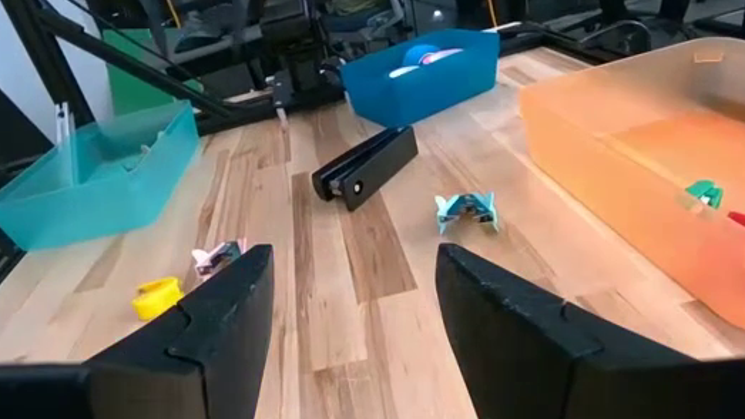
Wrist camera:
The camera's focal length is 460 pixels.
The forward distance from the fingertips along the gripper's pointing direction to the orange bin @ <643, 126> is three hundred thirty-one millimetres.
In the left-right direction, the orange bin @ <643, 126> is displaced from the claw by two hundred ninety-eight millimetres right.
